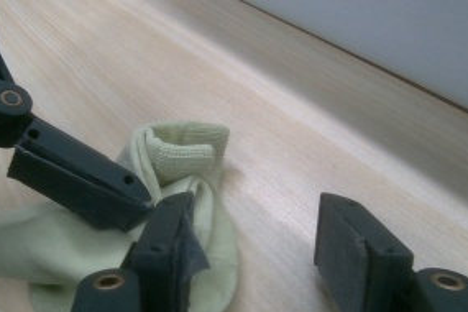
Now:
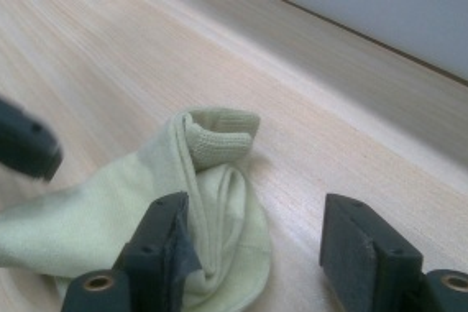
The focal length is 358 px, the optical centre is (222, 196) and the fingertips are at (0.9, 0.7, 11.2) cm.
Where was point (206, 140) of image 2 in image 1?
[166, 153]
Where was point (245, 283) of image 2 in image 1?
[214, 294]
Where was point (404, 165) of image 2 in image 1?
[372, 175]
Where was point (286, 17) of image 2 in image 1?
[264, 27]
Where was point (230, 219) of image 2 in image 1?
[198, 230]
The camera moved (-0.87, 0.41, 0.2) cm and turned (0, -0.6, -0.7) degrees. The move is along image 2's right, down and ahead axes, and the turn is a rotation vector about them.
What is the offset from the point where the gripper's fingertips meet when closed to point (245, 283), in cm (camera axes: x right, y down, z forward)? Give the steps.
Match in image 1: (214, 294)
Lens distortion: small
Without the rotation = (214, 294) rotated by (0, 0.6, 0.7) degrees = (217, 294)
Parallax in x = 217 - 245 = -28 px
Pixels from centre = 217 - 222 = -5 px
Depth = (focal length × move right - pixels from centre × move ahead) / parallax = (358 × (-0.87) - (-5) × 0.2) / (-28) = (-311.46 - (-1)) / (-28) = -310.46 / (-28) = 11.1 cm
Right of the camera = (x - centre x) × depth / focal length = (245 - 222) × 11.1 / 358 = 0.7 cm
Down from the camera = (y - centre y) × depth / focal length = (283 - 196) × 11.1 / 358 = 2.7 cm
From the fingertips = (right, down, depth) - fingertips = (0.7, 2.7, 11.1) - (0.9, 0.7, 11.2) = (-0.2, 2.0, -0.1) cm
Would the fingertips close on that exact spot? no
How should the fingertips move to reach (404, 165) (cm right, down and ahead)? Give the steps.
Match in image 1: (372, 175)
Lens distortion: small
Without the rotation = (372, 175) rotated by (0, 0.6, 0.7) degrees = (377, 177)
Parallax in x = 377 - 404 = -27 px
Pixels from centre = 377 - 222 = 155 px
Depth = (focal length × move right - pixels from centre × move ahead) / parallax = (358 × (-0.87) - 155 × 0.2) / (-27) = (-311.46 - 31) / (-27) = -342.46 / (-27) = 12.7 cm
Right of the camera = (x - centre x) × depth / focal length = (404 - 222) × 12.7 / 358 = 6.5 cm
Down from the camera = (y - centre y) × depth / focal length = (165 - 196) × 12.7 / 358 = -1.1 cm
From the fingertips = (right, down, depth) - fingertips = (6.5, -1.1, 12.7) - (0.9, 0.7, 11.2) = (5.6, -1.8, 1.5) cm
Would the fingertips close on that exact spot? no
